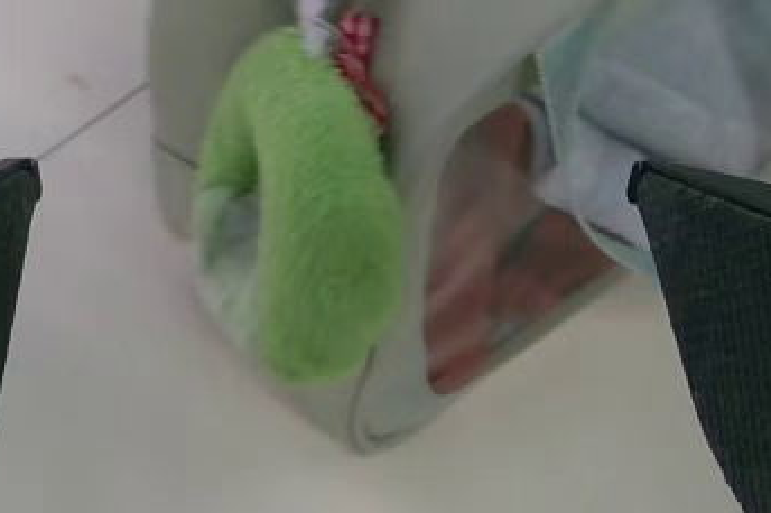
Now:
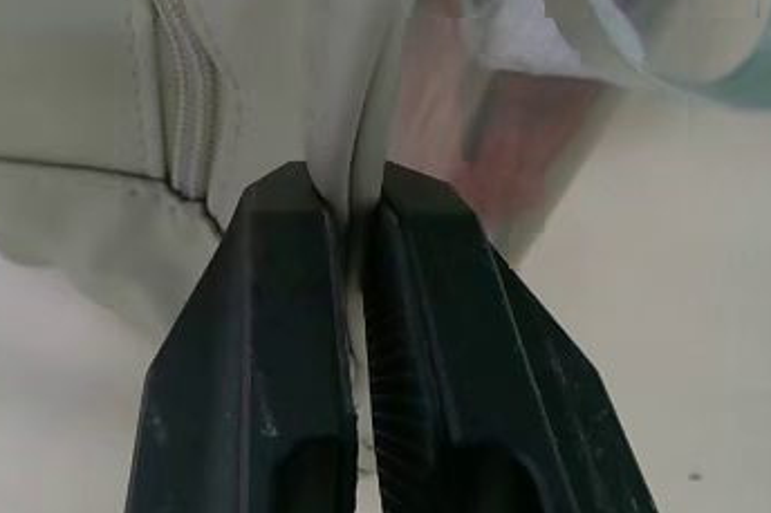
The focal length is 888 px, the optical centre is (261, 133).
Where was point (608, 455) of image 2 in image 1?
on the gripper
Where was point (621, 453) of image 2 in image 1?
on the gripper
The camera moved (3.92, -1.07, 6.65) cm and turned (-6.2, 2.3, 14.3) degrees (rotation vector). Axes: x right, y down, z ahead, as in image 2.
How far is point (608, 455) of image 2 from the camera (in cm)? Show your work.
In image 1: it moves with the camera, so can't triangulate
Estimated depth ~ 6.1 cm
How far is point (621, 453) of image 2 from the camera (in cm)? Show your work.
In image 1: it moves with the camera, so can't triangulate
Estimated depth ~ 6.2 cm
